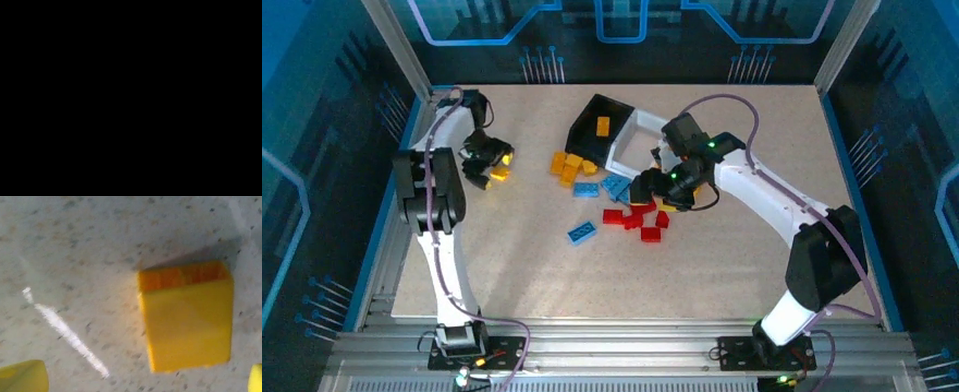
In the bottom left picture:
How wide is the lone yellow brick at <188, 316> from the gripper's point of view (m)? around 0.031 meters
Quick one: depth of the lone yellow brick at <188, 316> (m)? around 0.092 meters
